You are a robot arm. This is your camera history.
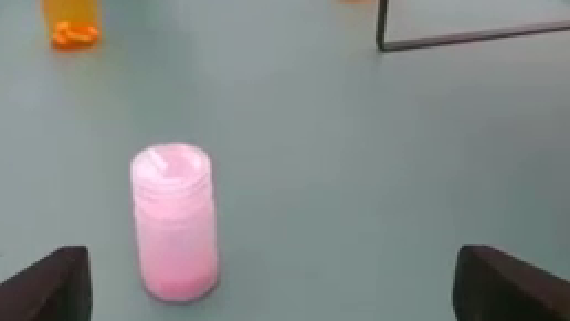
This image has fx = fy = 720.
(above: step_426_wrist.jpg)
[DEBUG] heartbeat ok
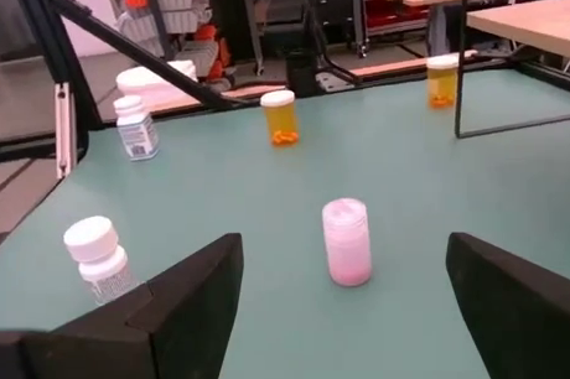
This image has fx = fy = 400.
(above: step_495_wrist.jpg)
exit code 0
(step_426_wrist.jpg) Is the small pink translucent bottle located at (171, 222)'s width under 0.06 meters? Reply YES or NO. YES.
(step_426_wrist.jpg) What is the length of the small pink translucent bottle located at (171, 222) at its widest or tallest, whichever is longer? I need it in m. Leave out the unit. 0.067
